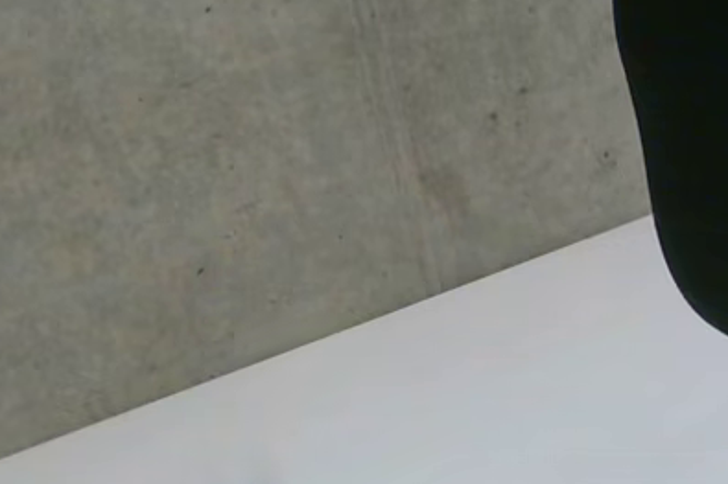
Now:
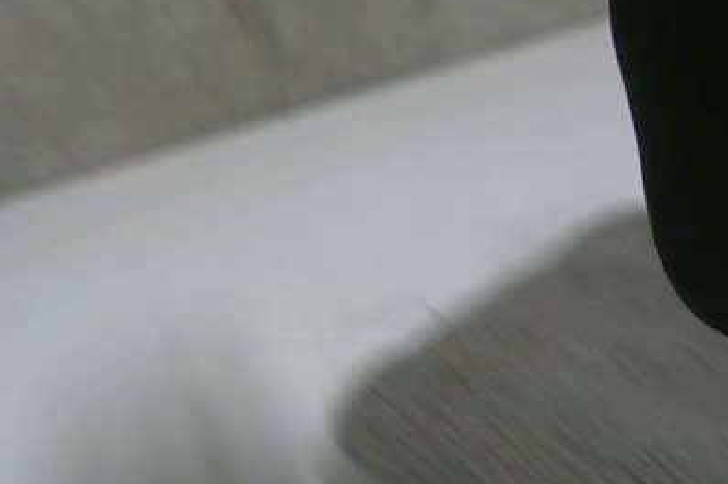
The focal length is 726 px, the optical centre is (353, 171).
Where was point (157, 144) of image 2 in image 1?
[361, 315]
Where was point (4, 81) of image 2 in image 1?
[229, 266]
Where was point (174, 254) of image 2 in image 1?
[404, 442]
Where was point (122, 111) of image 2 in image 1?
[330, 286]
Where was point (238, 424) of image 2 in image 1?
out of view
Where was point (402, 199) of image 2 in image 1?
[627, 382]
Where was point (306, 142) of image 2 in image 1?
[509, 313]
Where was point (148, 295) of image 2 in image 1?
out of view
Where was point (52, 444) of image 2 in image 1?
out of view
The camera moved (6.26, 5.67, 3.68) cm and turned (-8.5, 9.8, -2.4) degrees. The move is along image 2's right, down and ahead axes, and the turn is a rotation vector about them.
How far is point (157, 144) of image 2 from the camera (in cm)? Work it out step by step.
Match in image 1: (361, 315)
Lens distortion: small
Corrected for the turn = (361, 315) rotated by (8.5, -9.8, 2.4) degrees = (233, 204)
Shift in x = 233 − 157 = 76 px
Pixels from centre = 233 − 353 = -120 px
Depth = (focal length × move right − pixels from centre × move ahead) ÷ shift = (726 × 6.26 − (-120) × 3.68) ÷ 76 = (4544.76 − (-441.6)) ÷ 76 = 4986.36 ÷ 76 = 65.6 cm
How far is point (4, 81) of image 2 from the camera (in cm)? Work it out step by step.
Match in image 1: (229, 266)
Lens distortion: small
Corrected for the turn = (229, 266) rotated by (8.5, -9.8, 2.4) degrees = (96, 151)
Shift in x = 96 − 4 = 92 px
Pixels from centre = 96 − 353 = -257 px
Depth = (focal length × move right − pixels from centre × move ahead) ÷ shift = (726 × 6.26 − (-257) × 3.68) ÷ 92 = (4544.76 − (-945.76)) ÷ 92 = 5490.52 ÷ 92 = 59.7 cm
